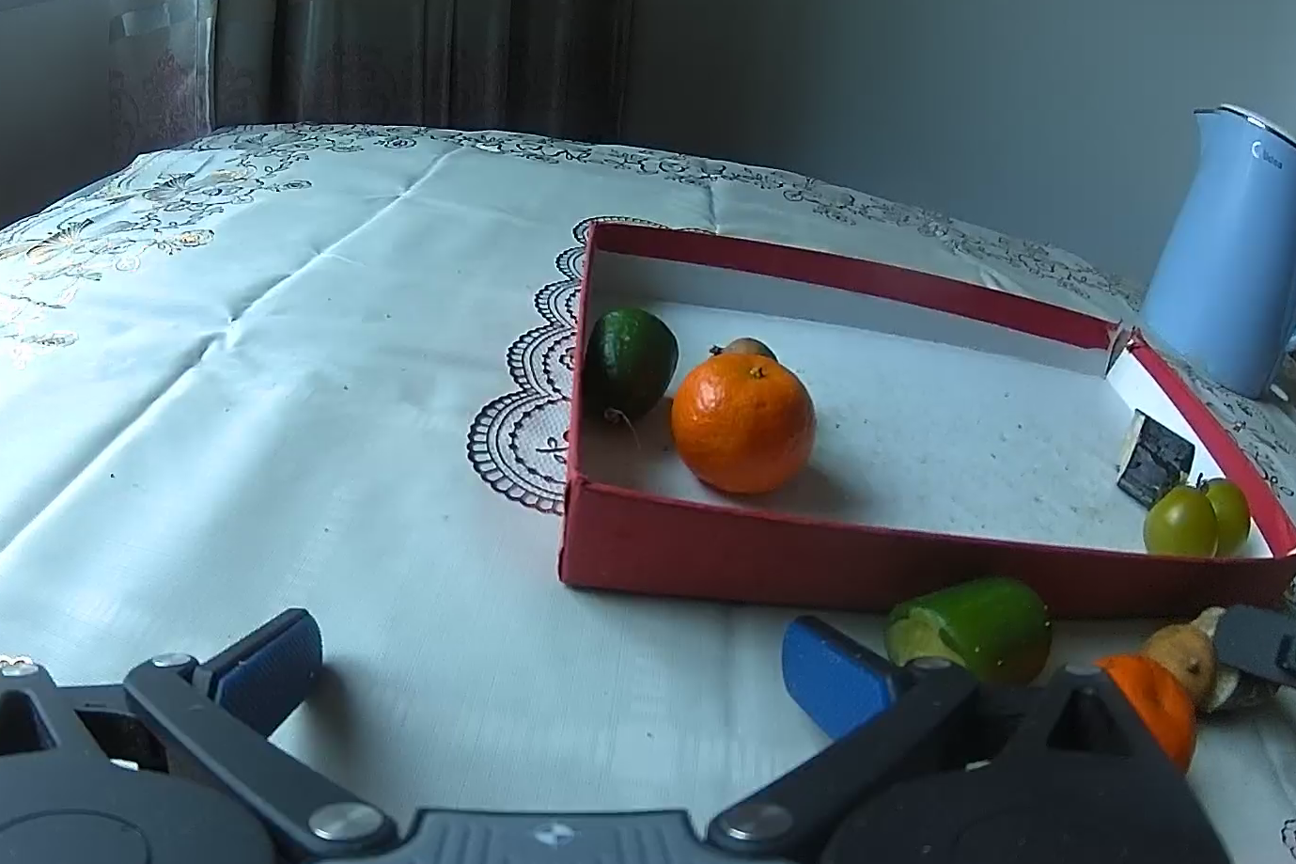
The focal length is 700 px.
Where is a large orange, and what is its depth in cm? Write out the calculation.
Position in the image: (741, 416)
Edge pixels: (743, 354), (743, 494)
Size in the image = 494 - 354 = 140 px
Actual size ~ 4.0 cm
Depth = focal length * actual size / size in the image = 700 * 4.0 / 140 = 20.0 cm
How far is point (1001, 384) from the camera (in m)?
0.29
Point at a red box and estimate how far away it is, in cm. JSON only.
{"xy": [972, 412], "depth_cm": 26.2}
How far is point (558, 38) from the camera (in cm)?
104.1
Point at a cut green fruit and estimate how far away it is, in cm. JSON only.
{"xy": [992, 628], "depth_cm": 13.2}
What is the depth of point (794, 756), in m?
0.14
